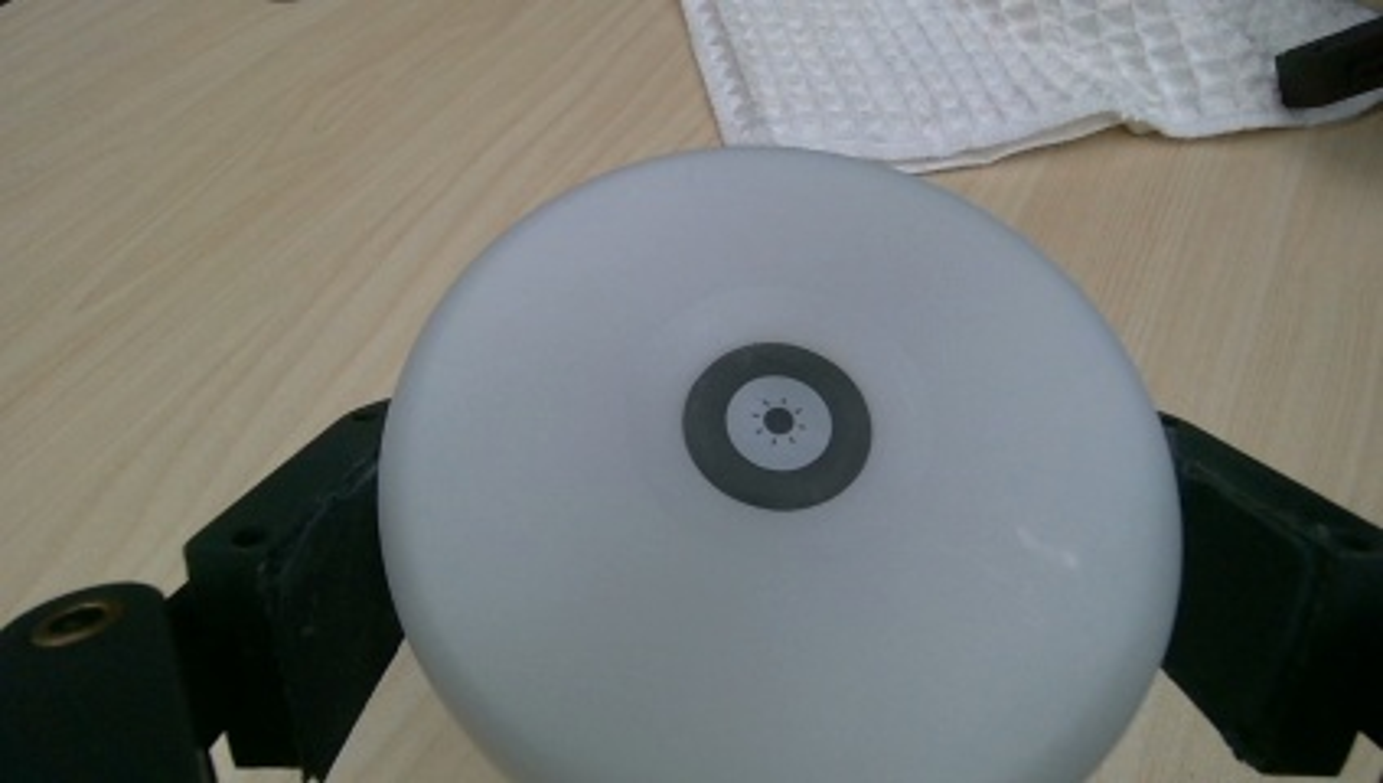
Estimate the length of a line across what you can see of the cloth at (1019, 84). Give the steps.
Actual size ≈ 21.2 cm
Edges: (709, 84), (1273, 84)
Size in pixels = 1273 - 709 = 564 px
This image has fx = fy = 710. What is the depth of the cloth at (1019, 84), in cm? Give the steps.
Depth = focal length × actual size / size in pixels = 710 × 21.2 / 564 = 26.7 cm
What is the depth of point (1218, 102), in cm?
26.3
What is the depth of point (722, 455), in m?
0.063
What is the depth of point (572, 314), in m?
0.070
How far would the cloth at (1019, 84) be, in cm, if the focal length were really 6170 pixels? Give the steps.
Depth = focal length × actual size / size in pixels = 6170 × 21.2 / 564 = 231.9 cm
